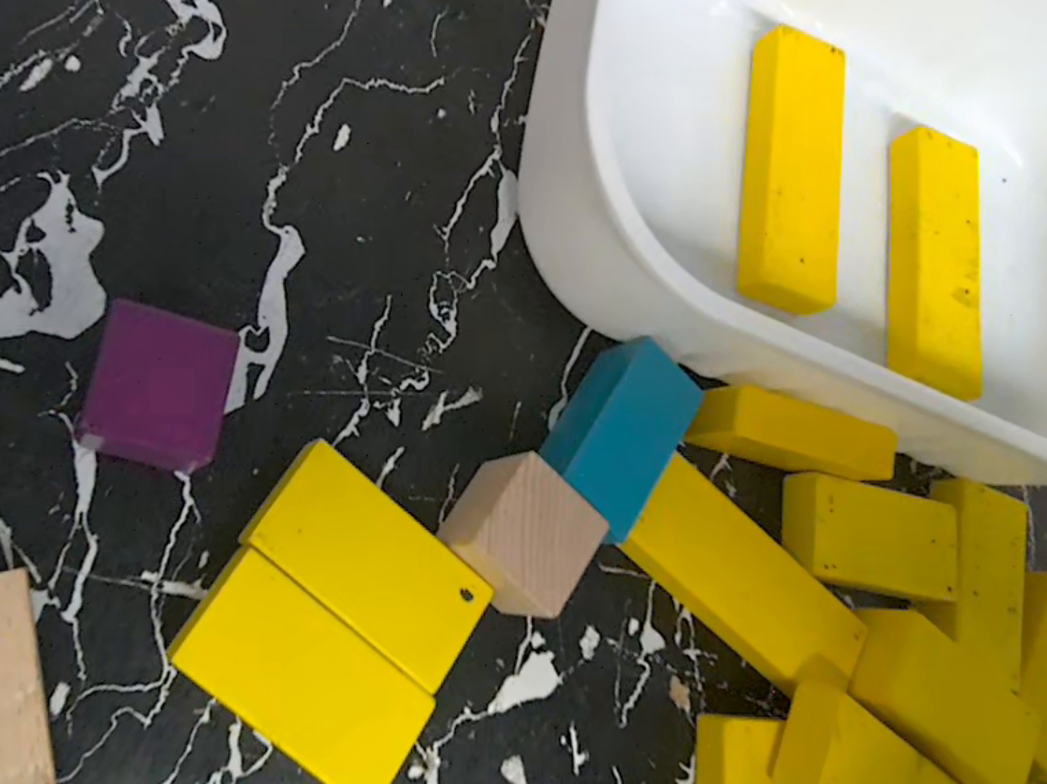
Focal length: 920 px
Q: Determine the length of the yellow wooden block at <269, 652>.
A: 6.1 cm
